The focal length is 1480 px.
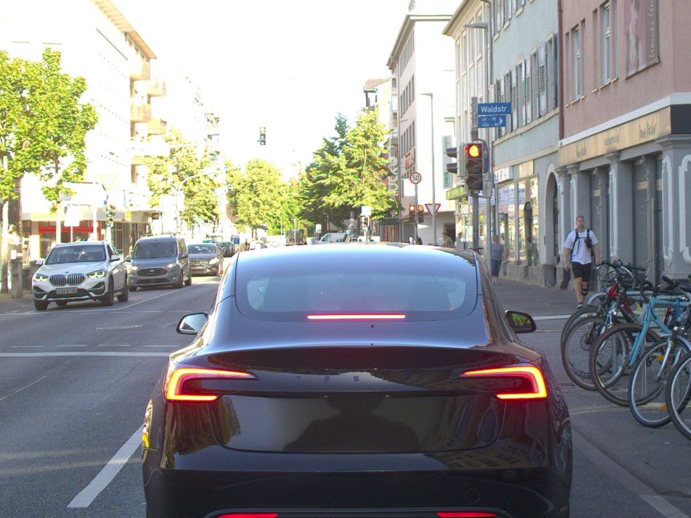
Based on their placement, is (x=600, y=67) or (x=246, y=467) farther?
(x=600, y=67)

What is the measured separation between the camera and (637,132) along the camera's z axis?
3125cm

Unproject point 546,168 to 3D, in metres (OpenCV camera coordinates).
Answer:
(6.09, -2.71, 44.93)

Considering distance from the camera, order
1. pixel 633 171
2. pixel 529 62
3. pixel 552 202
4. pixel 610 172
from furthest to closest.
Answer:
pixel 529 62, pixel 552 202, pixel 610 172, pixel 633 171

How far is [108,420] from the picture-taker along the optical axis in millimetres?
12141

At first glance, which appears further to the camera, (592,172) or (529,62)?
(529,62)

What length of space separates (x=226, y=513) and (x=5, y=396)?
9059 millimetres

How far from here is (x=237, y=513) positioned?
577cm

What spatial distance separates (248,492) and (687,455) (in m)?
5.08

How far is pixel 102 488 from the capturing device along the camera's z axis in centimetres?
889

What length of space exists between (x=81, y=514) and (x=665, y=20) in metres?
22.8

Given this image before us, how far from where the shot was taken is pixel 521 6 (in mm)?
50882

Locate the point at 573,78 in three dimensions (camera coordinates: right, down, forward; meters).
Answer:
(6.13, -4.82, 39.73)

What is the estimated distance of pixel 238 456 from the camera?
5.68 m

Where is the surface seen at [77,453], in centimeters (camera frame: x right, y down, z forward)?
(-186, 135, 1031)

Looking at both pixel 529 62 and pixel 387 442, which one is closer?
pixel 387 442

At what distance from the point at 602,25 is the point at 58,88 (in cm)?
1747

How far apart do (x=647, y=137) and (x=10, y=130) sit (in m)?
21.0

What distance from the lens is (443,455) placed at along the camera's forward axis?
225 inches

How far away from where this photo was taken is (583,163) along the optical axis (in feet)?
122

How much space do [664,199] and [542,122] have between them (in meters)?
16.0

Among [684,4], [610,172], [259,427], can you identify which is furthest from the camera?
[610,172]

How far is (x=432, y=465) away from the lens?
5702 millimetres
